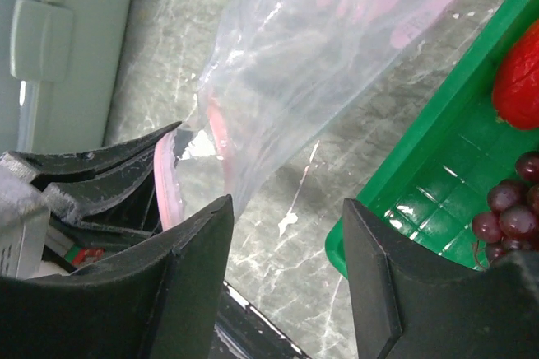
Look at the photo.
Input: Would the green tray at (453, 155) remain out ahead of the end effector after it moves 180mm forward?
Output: No
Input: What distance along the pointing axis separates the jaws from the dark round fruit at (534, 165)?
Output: 6.3cm
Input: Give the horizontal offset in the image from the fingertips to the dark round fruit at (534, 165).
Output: 15.5cm right
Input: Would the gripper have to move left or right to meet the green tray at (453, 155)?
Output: Right
